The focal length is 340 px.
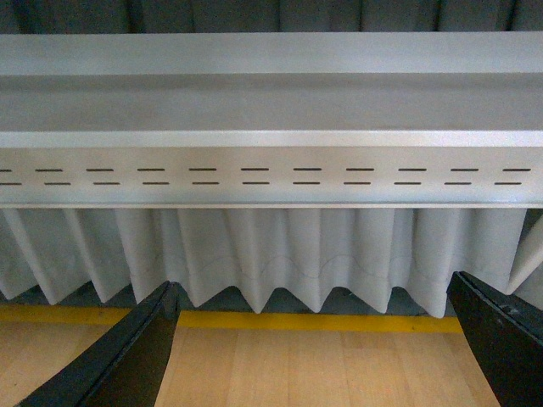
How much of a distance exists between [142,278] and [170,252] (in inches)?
3.19

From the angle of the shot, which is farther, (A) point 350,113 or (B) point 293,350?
(B) point 293,350

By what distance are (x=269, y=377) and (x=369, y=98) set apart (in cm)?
57.1

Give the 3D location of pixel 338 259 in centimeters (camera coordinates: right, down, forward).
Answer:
(15.1, 11.9, 76.9)

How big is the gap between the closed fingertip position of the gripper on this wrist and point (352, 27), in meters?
0.55

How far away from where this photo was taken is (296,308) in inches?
32.79

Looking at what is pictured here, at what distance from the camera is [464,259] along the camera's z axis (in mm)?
714

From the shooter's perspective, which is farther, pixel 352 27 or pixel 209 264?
pixel 209 264

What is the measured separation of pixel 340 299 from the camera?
0.82 meters

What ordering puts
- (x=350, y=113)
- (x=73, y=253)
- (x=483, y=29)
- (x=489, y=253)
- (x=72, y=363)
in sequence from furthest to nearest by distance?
(x=73, y=253) → (x=489, y=253) → (x=483, y=29) → (x=350, y=113) → (x=72, y=363)

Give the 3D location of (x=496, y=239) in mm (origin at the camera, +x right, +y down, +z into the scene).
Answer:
(451, 64, 671)

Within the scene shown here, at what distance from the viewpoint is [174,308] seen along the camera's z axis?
98 mm

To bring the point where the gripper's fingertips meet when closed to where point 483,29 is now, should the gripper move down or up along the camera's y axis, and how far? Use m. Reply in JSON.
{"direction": "up", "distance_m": 0.308}

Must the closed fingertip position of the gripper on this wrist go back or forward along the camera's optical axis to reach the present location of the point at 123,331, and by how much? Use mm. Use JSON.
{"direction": "back", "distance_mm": 24}

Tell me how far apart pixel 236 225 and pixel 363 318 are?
15.22 inches

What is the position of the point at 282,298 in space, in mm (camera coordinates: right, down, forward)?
(27, 224, 828)

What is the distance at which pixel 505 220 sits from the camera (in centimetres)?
65.1

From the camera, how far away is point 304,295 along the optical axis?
2.326 feet

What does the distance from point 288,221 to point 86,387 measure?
656mm

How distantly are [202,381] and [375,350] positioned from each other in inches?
14.79

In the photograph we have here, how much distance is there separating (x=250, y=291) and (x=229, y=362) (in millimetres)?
162

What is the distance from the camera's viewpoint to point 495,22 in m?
0.53

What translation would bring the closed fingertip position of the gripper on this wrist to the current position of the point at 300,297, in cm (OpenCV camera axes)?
(5.6, 17.4, 63.9)

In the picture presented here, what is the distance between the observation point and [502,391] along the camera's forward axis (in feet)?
0.27

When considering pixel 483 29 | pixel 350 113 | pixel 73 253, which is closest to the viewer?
pixel 350 113

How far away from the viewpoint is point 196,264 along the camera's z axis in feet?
2.48

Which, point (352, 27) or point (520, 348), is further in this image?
point (352, 27)
